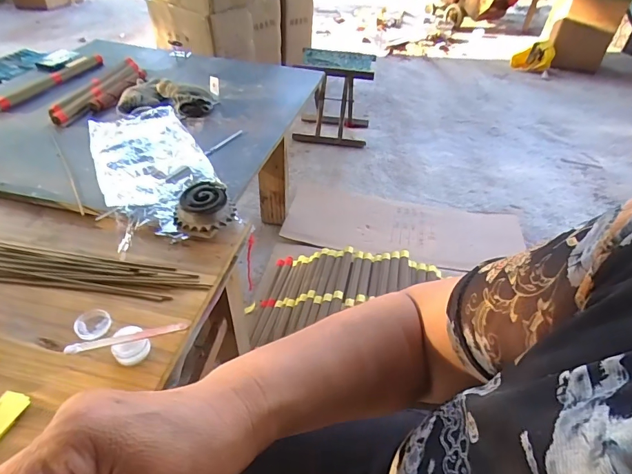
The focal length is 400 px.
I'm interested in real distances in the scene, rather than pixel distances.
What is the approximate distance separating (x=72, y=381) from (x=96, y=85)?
715 millimetres

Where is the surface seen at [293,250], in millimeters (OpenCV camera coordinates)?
(-63, 39, 1160)

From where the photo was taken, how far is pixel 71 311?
490mm

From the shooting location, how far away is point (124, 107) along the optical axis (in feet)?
2.696

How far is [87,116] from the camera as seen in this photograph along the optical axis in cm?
81.4

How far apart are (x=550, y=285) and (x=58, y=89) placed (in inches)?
43.73

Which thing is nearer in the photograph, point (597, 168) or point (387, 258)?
point (387, 258)

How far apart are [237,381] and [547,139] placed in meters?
1.922

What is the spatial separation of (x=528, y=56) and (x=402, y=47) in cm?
74.6

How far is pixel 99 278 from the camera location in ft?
1.716

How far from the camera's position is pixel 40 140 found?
76.4cm

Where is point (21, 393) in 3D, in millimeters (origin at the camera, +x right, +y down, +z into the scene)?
(-298, 158, 410)

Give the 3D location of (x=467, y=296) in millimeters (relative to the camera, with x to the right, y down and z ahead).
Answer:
(102, 40, 271)

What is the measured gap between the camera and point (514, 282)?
0.242m

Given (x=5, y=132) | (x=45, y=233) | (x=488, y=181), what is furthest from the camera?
(x=488, y=181)

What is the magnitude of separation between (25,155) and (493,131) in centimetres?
169.9

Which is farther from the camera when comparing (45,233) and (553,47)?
(553,47)

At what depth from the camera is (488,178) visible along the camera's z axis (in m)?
1.514

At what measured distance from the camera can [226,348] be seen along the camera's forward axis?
738 millimetres

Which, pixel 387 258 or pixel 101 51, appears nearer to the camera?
pixel 387 258

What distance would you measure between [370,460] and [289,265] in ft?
2.400

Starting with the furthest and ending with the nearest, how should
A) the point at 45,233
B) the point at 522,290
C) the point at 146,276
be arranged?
the point at 45,233, the point at 146,276, the point at 522,290

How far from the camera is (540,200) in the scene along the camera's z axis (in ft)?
4.738
